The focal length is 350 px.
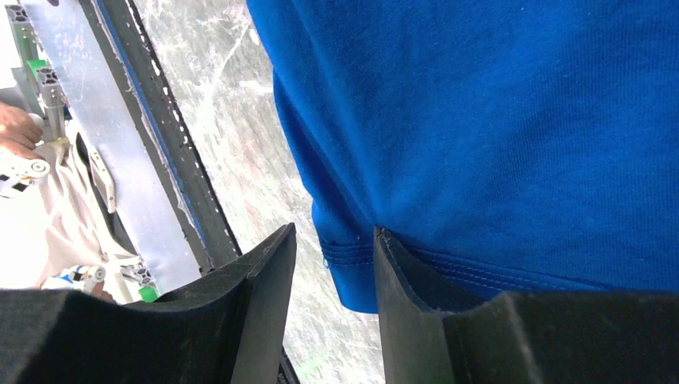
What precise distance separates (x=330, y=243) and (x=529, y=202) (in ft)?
0.266

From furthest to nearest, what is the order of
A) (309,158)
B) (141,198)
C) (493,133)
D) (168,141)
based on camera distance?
1. (141,198)
2. (168,141)
3. (309,158)
4. (493,133)

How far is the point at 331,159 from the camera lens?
0.457 feet

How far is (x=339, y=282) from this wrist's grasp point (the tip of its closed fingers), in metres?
0.022

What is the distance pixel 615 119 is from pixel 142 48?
327 millimetres

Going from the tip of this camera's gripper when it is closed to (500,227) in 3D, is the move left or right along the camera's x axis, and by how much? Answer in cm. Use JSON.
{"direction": "right", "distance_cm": 5.3}

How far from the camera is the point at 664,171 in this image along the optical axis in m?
0.077

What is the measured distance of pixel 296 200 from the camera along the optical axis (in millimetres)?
198

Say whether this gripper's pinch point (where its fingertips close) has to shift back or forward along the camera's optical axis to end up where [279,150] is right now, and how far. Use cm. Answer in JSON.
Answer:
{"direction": "forward", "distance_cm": 4.3}

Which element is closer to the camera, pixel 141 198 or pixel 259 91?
pixel 259 91

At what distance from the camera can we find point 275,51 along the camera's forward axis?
132 millimetres

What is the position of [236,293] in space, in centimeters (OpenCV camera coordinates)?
(-2.4, 2.3, 7.7)

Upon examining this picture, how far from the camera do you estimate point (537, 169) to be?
9.3 centimetres

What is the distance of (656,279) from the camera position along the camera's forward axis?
8.5 cm

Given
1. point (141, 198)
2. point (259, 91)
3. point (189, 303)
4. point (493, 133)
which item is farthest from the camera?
point (141, 198)

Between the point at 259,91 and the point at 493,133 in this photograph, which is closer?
the point at 493,133

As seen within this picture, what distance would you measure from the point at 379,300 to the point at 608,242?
0.065 metres

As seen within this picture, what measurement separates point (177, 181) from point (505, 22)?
32.1 cm

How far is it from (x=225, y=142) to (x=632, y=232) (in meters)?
0.220

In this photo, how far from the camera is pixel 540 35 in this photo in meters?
0.080

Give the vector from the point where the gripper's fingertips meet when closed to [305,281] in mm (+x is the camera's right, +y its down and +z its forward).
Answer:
(-20, 40, 76)

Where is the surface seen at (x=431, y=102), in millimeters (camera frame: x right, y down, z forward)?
(26, -27, 106)

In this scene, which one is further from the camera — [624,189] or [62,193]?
[62,193]

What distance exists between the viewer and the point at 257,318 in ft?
0.280

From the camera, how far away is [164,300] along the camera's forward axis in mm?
72

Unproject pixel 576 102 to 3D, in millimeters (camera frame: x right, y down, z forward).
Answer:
(55, -21, 82)

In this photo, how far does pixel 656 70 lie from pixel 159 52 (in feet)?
0.964
